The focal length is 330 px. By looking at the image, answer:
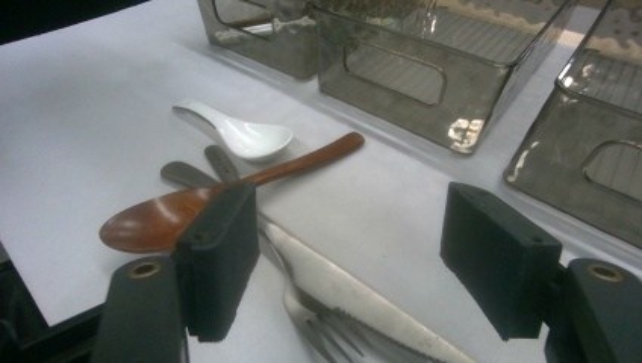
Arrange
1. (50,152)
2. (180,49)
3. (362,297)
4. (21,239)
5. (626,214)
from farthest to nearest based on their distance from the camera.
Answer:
(180,49) > (50,152) > (21,239) > (626,214) > (362,297)

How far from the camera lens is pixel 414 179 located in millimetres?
236

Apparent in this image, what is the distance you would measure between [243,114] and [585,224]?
0.264 m

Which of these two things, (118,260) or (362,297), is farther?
(118,260)

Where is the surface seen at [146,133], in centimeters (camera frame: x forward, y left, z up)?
(27.3, 14.5, 4.0)

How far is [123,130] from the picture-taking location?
275 millimetres

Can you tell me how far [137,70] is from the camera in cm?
34.0

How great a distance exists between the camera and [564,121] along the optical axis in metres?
0.179

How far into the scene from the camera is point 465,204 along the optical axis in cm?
8.9

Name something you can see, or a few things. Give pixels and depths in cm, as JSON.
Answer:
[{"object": "knife", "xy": [356, 295], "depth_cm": 16.2}, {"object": "wooden spoon", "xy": [188, 207], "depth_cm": 18.5}, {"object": "fork", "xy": [318, 330], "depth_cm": 16.5}, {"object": "white ceramic spoon", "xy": [243, 136], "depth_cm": 25.1}]

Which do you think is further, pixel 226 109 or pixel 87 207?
pixel 226 109

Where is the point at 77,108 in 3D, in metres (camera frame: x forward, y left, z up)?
(0.297, 0.220, 0.067)

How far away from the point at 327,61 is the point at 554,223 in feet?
0.670

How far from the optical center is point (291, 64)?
31.4cm

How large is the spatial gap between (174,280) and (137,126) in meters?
0.260

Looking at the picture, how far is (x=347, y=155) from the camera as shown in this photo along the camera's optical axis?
0.253 m

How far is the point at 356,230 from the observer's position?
0.207 metres

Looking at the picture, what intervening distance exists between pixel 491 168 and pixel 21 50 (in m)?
0.498
